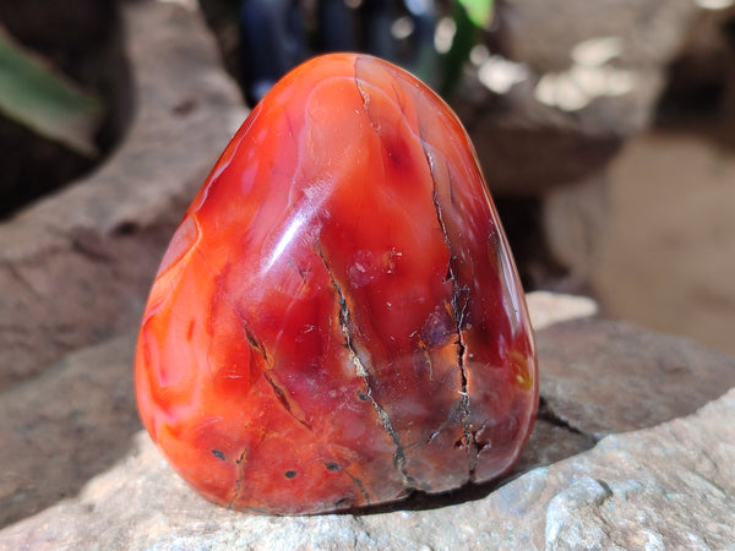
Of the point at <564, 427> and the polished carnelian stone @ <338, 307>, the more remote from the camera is the point at <564, 427>.
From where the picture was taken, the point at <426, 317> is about 23 cm away.
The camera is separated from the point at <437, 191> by 23 cm.
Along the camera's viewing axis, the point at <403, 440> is 23 cm out.
